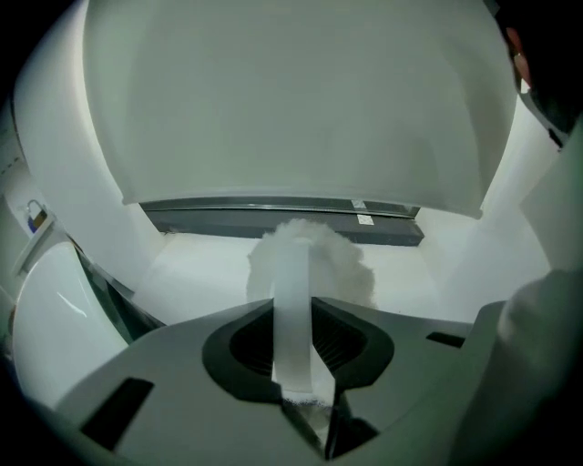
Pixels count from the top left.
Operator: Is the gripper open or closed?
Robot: The gripper is closed around a white handle.
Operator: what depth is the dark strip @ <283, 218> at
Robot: 36.2 centimeters
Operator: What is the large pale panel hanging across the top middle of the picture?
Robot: A window blind
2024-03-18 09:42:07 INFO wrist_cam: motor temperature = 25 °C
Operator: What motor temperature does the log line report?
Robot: The log line reports a motor temperature of 25 °C.
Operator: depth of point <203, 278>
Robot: 29.8 centimeters
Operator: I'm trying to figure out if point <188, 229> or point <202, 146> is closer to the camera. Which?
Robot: point <202, 146>
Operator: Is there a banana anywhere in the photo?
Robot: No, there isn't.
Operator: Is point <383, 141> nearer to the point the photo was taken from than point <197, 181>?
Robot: yes
